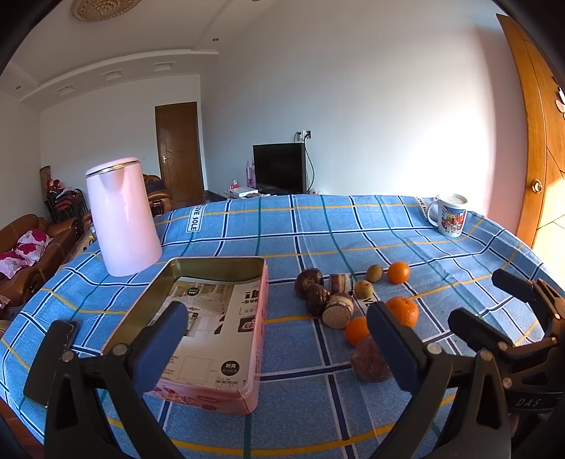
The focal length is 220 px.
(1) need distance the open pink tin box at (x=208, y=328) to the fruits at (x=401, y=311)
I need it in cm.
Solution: approximately 22 cm
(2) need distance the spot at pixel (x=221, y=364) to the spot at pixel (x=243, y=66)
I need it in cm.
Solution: approximately 308 cm
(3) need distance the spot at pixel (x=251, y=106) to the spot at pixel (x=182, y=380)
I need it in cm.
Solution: approximately 275 cm
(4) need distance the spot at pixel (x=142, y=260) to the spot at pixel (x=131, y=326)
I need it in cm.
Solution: approximately 21 cm
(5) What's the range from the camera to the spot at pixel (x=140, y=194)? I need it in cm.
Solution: approximately 34 cm
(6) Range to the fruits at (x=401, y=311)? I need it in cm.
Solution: approximately 20 cm
